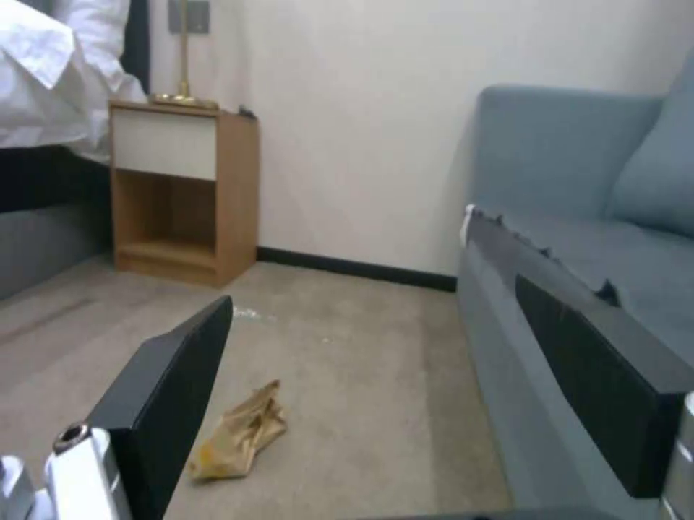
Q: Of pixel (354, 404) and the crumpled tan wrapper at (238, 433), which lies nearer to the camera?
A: The crumpled tan wrapper at (238, 433)
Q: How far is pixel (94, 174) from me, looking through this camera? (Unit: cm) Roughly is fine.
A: 125 cm
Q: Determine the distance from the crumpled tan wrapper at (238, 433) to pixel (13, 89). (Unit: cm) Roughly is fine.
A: 90 cm
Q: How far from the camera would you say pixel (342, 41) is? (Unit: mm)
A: 1337 mm
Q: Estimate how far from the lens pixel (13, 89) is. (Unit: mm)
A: 884 mm
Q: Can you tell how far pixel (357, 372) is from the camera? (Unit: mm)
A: 854 mm
